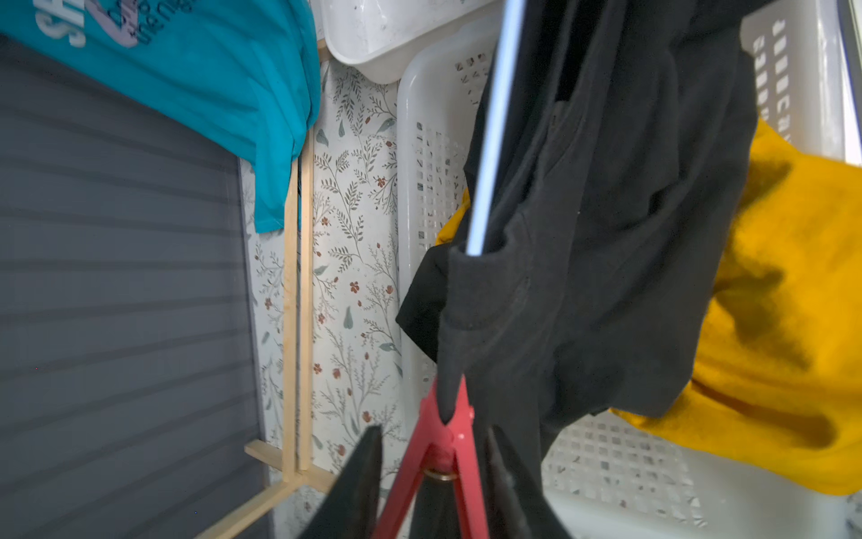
Gripper needs to go left or right to reach the white basket seen at (630, 485)?
[A] left [B] right
B
Along the gripper's pointing direction, how far is the fingertip plane from the white basket seen at (630, 485)?
[A] 7cm [B] 13cm [C] 9cm
A
What's the distance from my viewpoint to the red clothespin?
[A] 6cm [B] 9cm [C] 14cm
B
